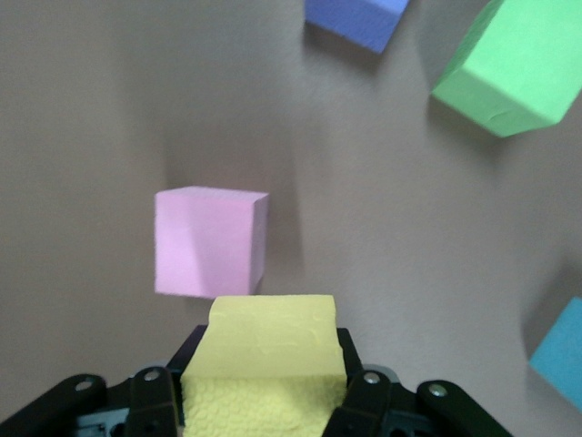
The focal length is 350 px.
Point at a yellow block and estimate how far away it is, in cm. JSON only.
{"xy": [264, 375], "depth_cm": 12.0}
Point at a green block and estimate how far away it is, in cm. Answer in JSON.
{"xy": [512, 76], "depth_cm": 18.6}
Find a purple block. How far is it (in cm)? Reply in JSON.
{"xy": [365, 22], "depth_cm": 21.1}
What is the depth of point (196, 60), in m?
0.254
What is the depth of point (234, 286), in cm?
21.4
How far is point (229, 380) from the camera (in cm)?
12.0
